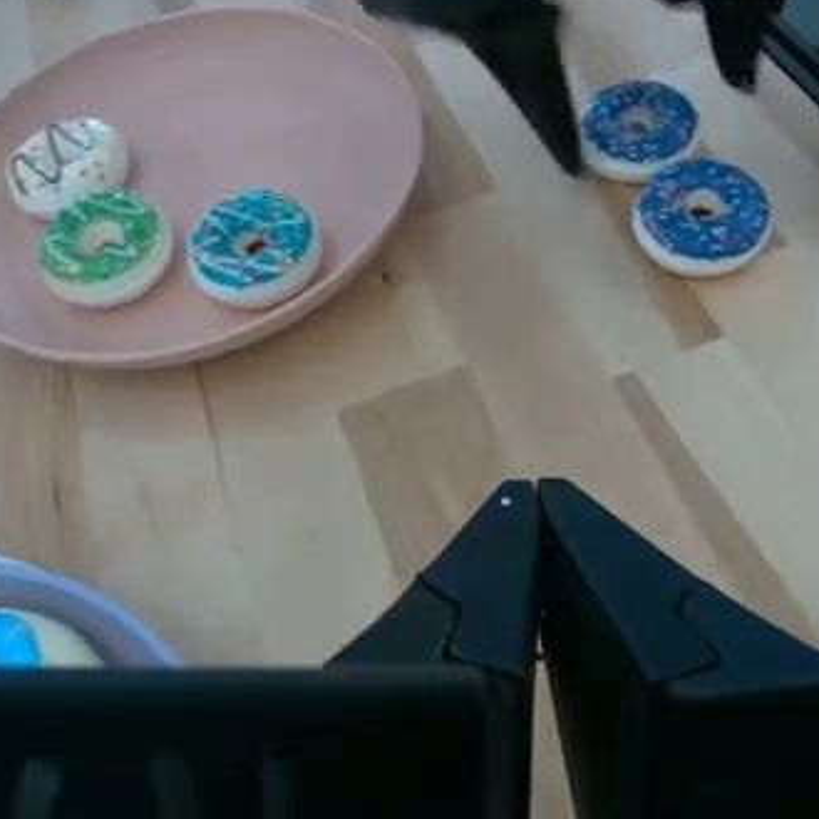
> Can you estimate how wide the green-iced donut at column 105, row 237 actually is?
1.9 inches.
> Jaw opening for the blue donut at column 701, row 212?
1.8 inches.
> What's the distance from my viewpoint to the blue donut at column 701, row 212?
11.7 inches.
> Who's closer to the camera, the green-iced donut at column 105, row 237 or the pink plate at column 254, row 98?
The green-iced donut.
